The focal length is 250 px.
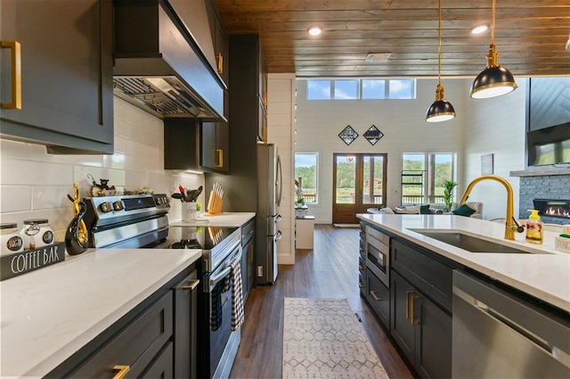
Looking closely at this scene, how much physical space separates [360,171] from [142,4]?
8347mm

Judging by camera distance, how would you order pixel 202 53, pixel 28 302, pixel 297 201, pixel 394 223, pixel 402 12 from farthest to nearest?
pixel 297 201, pixel 402 12, pixel 394 223, pixel 202 53, pixel 28 302

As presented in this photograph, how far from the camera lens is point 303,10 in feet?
8.24

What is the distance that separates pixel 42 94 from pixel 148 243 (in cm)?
98

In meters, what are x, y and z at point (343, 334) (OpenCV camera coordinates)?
(0.48, 1.20, 2.09)

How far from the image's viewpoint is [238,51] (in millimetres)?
3021

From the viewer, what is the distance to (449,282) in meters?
1.22

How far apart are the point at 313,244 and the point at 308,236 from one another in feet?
1.31

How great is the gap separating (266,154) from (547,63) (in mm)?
4140

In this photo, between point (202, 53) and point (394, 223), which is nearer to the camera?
point (202, 53)

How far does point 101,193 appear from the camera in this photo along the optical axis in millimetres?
1325

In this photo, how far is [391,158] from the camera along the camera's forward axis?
28.5ft

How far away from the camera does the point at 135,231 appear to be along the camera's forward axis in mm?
1448

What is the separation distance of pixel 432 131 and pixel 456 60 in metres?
5.98

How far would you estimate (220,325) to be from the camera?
1.40 m

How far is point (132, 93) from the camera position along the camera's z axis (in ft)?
4.90

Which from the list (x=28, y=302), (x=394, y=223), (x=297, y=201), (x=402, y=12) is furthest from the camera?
(x=297, y=201)

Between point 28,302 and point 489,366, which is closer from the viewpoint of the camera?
point 28,302

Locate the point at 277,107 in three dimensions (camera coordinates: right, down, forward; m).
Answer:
(-0.12, -1.27, 3.92)

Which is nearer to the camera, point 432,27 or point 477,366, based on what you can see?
point 477,366

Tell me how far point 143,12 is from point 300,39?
2.31m

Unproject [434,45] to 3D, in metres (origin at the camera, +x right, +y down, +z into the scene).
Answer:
(1.80, -1.74, 3.05)

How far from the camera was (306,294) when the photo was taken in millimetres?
2881
